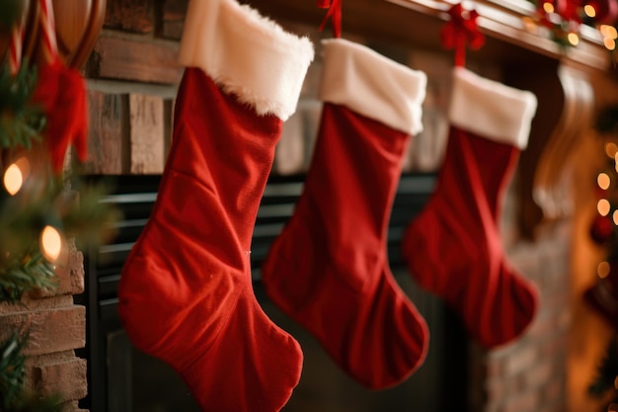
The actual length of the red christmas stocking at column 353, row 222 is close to 0.44m.
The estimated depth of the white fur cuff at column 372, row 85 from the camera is 1.29m.
